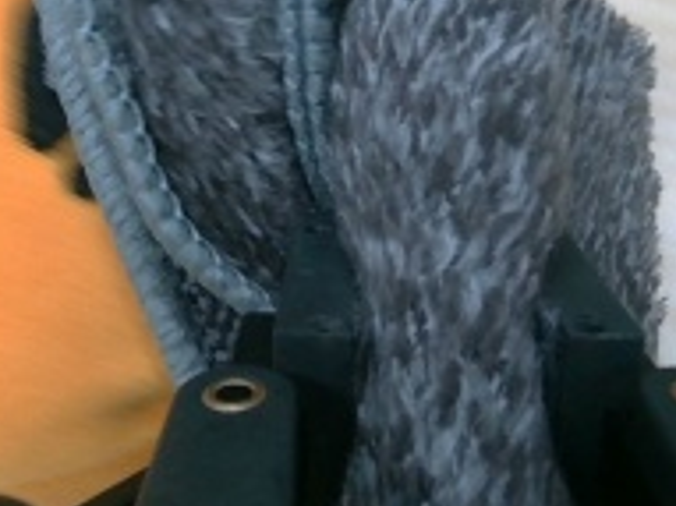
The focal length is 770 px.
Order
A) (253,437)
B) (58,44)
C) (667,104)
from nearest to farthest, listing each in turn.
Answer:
(253,437) < (58,44) < (667,104)

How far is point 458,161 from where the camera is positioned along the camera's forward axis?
0.079m

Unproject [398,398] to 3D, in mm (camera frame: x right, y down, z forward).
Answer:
(6, 14, 73)

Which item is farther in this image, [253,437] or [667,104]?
[667,104]

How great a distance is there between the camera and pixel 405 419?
0.072m

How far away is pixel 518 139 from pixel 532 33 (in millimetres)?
13

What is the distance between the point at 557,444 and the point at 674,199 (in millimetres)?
121

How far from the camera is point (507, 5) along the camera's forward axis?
83 millimetres

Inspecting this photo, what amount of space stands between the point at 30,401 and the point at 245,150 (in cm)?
4.0

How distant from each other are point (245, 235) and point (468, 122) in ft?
0.105

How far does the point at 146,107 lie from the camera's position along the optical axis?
0.307 ft

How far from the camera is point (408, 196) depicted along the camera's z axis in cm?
7.9

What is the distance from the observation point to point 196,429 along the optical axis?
65mm

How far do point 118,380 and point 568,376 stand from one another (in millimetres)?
56

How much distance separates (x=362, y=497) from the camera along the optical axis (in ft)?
0.239

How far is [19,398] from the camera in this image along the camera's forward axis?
9.5 centimetres

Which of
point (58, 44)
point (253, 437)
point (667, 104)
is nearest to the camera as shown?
point (253, 437)

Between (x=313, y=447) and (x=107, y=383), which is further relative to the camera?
(x=107, y=383)

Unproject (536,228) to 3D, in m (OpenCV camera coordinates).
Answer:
(0.021, -0.003, 0.080)

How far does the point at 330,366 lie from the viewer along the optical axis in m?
0.074

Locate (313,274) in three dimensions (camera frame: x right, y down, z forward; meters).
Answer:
(-0.003, 0.002, 0.084)

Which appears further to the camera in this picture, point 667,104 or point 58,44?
point 667,104
